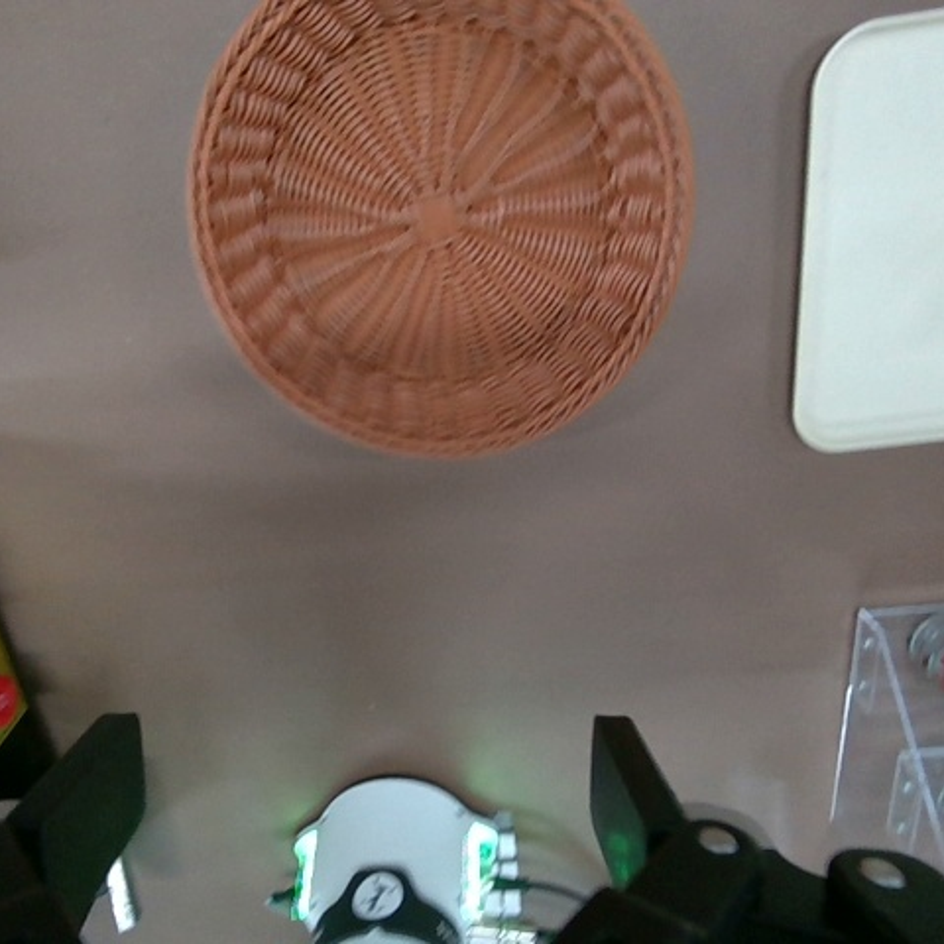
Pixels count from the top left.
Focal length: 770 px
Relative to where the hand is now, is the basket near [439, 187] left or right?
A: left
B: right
B
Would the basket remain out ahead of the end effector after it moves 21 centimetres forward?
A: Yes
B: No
A
